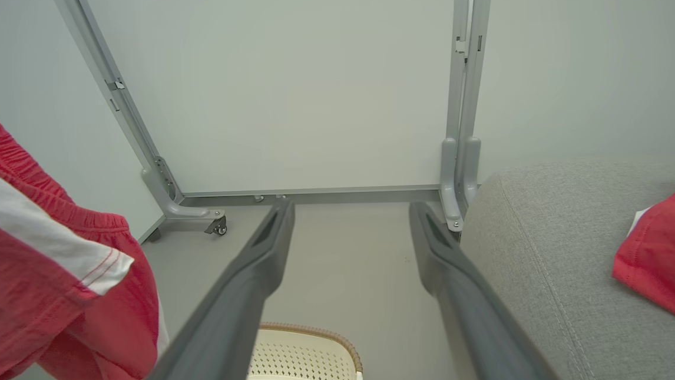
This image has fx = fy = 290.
* **estimated depth of the jersey at (34, 255):** 16.9 cm.
* **farther of the spot at pixel (46, 16) and the spot at pixel (60, 310):** The spot at pixel (46, 16).
* **distance camera to the spot at pixel (153, 154):** 97.5 cm.
* **3D dist the spot at pixel (60, 310) to the jersey at (34, 255):** 4.1 cm.
* **estimated depth of the spot at pixel (576, 20):** 61.2 cm.
